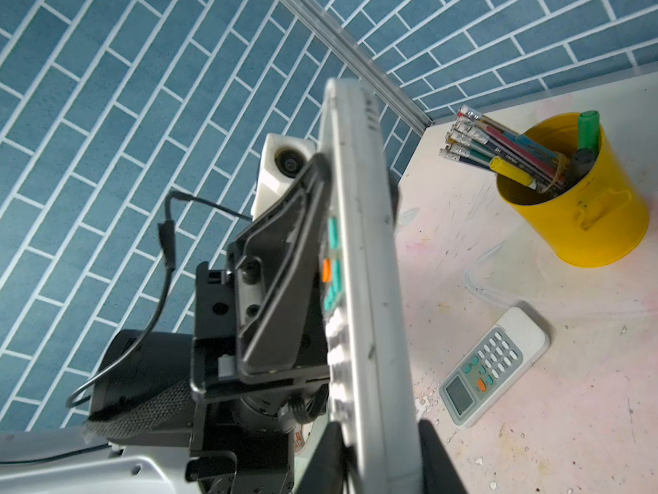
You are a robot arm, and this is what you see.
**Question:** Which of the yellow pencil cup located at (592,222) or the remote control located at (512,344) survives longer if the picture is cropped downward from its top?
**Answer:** the remote control

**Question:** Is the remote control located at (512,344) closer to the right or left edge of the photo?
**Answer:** right

